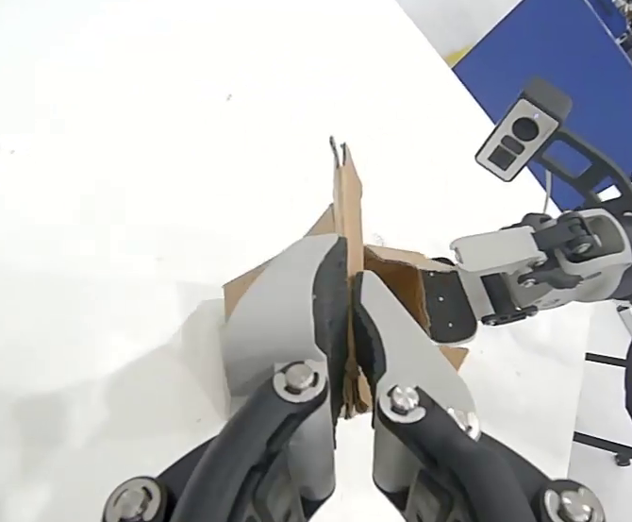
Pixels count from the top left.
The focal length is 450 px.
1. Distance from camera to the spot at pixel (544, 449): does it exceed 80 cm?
No
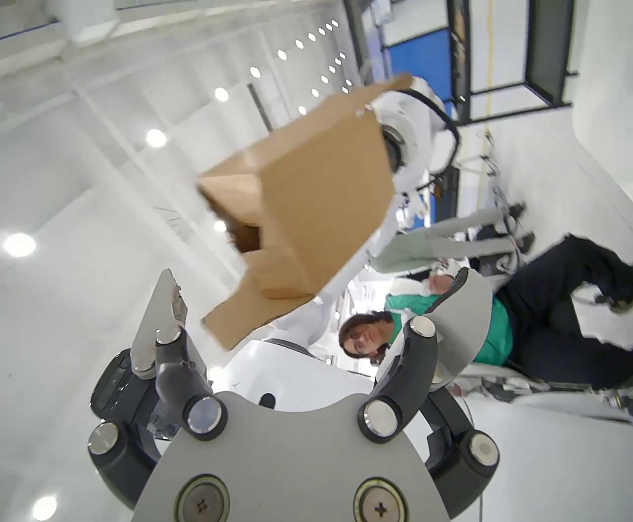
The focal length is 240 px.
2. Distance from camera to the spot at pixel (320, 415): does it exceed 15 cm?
No
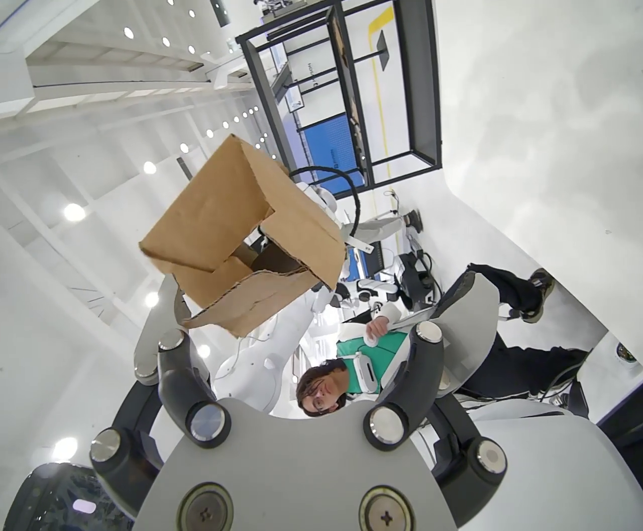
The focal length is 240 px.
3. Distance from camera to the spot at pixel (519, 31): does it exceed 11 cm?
Yes
